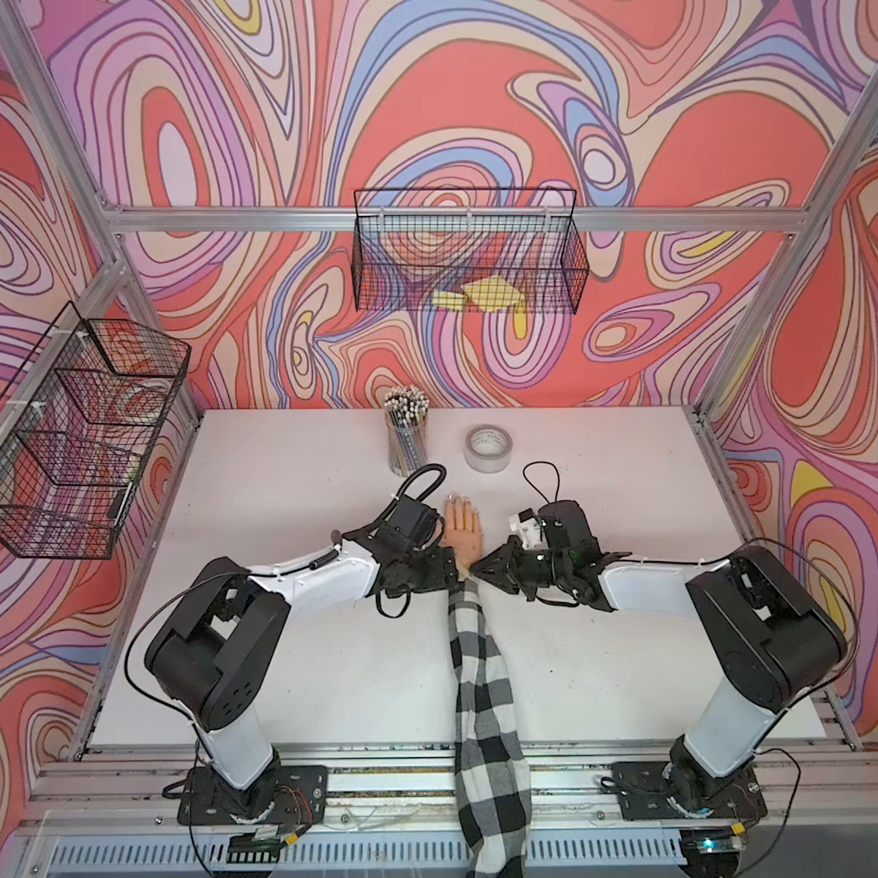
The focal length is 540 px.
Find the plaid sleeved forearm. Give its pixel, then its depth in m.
(486, 713), 0.784 m
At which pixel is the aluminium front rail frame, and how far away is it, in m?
(93, 798), 0.760 m
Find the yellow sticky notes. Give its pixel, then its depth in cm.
(494, 294), 93.3 cm
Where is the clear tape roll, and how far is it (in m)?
(486, 448), 1.151 m
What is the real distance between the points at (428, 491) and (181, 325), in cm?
64.7
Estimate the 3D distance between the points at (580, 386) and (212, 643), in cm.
98.1
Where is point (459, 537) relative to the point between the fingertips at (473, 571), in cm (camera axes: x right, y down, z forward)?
-1.9, -4.7, 7.5
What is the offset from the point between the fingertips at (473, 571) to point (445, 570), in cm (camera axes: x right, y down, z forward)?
-4.9, -1.6, -7.6
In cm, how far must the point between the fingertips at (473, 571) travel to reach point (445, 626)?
10.3
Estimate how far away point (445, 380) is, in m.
1.211
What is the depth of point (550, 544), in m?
0.789
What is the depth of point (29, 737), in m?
0.756
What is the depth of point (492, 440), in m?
1.152
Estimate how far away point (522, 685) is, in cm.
84.6
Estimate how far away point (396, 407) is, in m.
0.978
